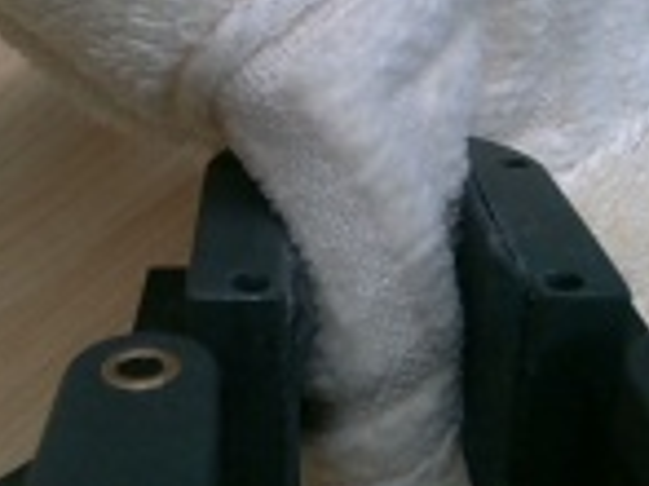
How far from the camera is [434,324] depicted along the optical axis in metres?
0.093

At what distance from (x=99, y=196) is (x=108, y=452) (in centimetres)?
16.9

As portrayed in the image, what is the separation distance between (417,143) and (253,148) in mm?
16

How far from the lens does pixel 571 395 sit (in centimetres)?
8.0

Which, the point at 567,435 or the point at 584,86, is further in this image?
the point at 584,86

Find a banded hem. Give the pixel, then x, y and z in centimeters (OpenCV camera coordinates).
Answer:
[373,298], at (0.4, 0.5, 9.0)

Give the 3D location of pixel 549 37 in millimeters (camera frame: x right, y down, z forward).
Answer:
(26, -24, 111)

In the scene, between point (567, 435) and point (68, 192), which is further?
point (68, 192)

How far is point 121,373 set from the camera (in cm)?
7.1

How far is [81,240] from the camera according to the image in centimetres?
21.6

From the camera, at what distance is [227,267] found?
0.080m

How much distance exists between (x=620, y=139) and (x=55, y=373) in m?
0.126

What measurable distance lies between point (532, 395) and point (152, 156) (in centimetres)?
17.0

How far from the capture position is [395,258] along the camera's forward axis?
0.295 ft

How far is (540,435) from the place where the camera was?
8.1 cm

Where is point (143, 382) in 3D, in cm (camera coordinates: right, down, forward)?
(-1.3, 1.0, 6.9)

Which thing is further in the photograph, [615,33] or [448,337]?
[615,33]

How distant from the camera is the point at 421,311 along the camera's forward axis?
0.092 meters
